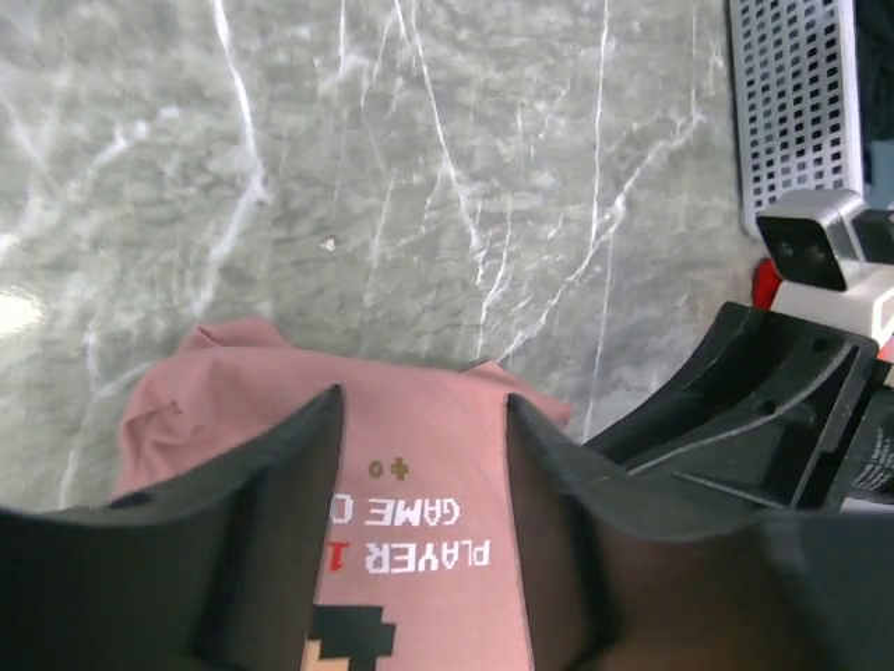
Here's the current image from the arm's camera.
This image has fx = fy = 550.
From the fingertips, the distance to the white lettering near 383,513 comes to 4.6 in.
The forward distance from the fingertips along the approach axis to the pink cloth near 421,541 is 0.3 in.
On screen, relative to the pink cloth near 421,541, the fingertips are higher.
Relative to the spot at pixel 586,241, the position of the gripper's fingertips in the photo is lower.
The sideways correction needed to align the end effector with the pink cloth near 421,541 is 0.2 in to the left.
